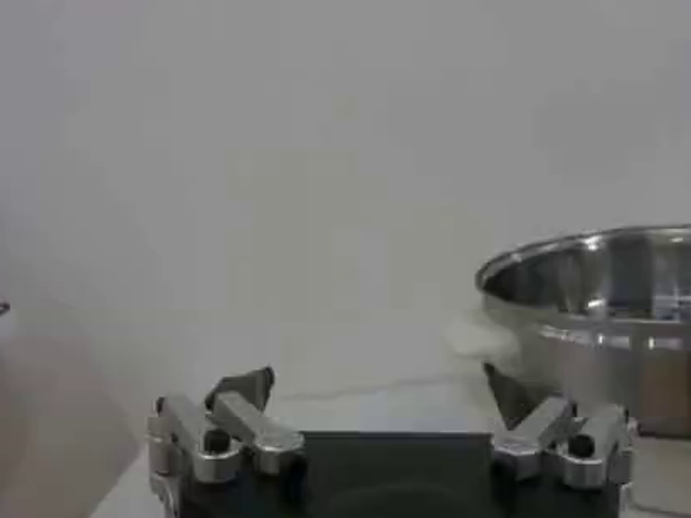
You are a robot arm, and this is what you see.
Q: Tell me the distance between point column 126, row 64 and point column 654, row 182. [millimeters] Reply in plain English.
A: Roughly 729 millimeters in a straight line.
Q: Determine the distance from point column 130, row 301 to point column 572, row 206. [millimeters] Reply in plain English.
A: Estimated: 648 millimeters.
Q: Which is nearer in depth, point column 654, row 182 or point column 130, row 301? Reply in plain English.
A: Point column 654, row 182 is the nearer one.
